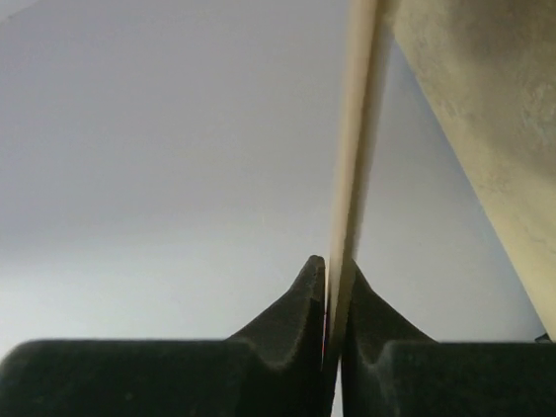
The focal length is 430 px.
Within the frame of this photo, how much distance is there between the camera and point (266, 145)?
0.571 metres

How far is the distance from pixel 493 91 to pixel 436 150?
0.226 metres

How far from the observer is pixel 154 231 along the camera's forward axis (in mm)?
603

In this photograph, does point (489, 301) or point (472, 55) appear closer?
point (472, 55)

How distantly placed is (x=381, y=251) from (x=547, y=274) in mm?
213

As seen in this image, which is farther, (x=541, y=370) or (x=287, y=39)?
(x=287, y=39)

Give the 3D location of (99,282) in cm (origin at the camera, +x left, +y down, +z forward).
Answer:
(24.2, 10.1, 62.0)

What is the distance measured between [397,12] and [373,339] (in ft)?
1.461

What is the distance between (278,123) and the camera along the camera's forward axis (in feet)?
1.852

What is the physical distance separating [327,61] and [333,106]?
0.056m

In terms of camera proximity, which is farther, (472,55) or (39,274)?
(39,274)

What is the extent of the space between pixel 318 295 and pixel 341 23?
1.663 feet

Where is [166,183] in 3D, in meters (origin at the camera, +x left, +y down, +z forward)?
(0.144, -0.033, 0.590)

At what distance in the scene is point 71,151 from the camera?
0.592 meters

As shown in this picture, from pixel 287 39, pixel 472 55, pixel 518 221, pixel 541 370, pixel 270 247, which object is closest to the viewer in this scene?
pixel 541 370

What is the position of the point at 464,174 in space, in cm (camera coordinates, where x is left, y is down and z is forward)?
(-25.1, -4.6, 55.1)

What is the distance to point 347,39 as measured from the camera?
1.760 feet

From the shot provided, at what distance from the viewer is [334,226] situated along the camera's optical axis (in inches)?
22.72

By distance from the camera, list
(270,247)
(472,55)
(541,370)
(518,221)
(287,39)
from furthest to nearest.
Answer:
(270,247) > (287,39) > (518,221) > (472,55) > (541,370)

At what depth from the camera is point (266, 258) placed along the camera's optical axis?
0.598 m

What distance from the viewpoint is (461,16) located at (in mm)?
315

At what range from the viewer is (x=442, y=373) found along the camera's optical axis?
3.1cm

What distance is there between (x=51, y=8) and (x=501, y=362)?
65.5cm
